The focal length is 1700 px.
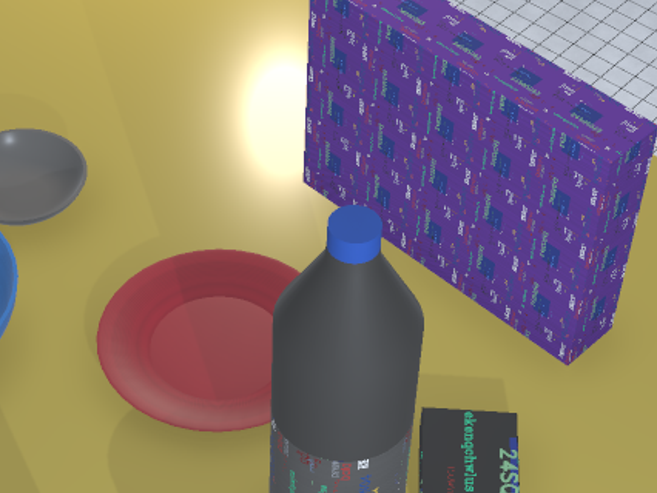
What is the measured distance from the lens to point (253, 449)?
1.209 m

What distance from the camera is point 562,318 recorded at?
4.094 ft

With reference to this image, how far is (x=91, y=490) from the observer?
1.179 m

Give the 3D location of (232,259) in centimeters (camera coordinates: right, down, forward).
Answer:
(-7.5, 1.0, 131.8)

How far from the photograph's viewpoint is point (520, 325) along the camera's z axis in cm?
128.9

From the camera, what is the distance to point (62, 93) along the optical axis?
147.0cm

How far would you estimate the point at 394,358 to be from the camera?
3.153ft

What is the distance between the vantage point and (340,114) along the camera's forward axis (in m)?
1.315

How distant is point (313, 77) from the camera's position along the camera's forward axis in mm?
1315

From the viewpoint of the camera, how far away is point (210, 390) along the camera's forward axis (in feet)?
4.069
